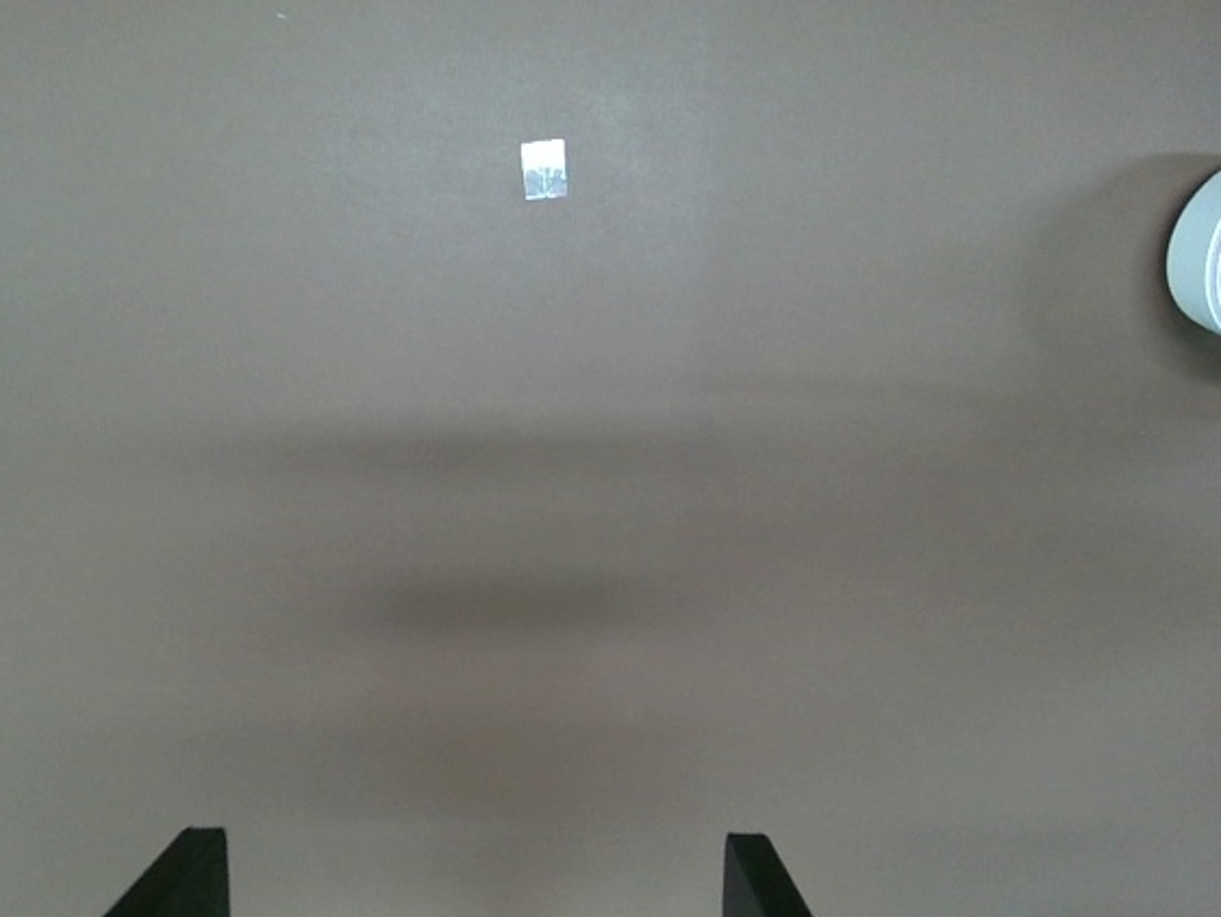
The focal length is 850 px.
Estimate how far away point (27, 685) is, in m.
0.566
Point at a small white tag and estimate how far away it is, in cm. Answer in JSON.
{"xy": [546, 168], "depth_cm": 47.2}
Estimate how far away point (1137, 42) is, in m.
0.459
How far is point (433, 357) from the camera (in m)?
0.504
